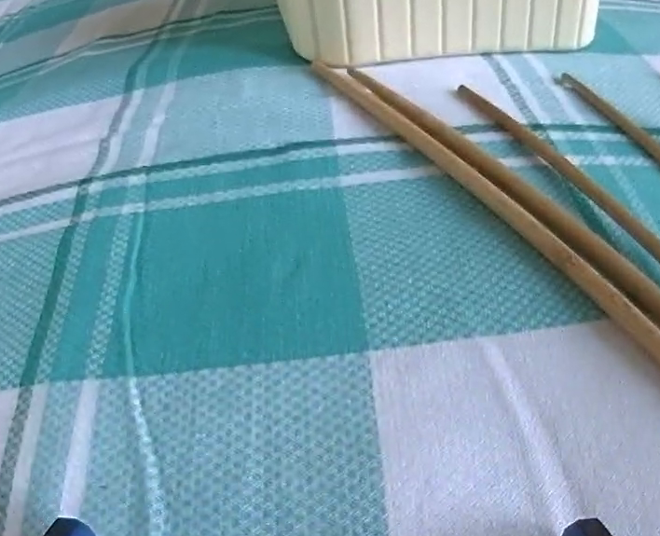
How far is the point at (x=246, y=202) away from the point at (x=210, y=389), in inches? 2.9 in
Find which of the point at (x=79, y=421) and the point at (x=14, y=304) lies farther from the camera. the point at (x=14, y=304)
Depth to the point at (x=246, y=202), please. Measure in inches. 7.6 in
Give the depth of the point at (x=658, y=521) relative to the camera. Measure in inches. 4.1 in
What's the depth of the point at (x=510, y=79) in this frame, in inches? 9.6 in
How far does the point at (x=644, y=191) lie from the point of view of this shot, in inches? 7.2 in
What is the direct line distance between the point at (x=14, y=304) and the point at (x=79, y=421), in inches? 2.4 in
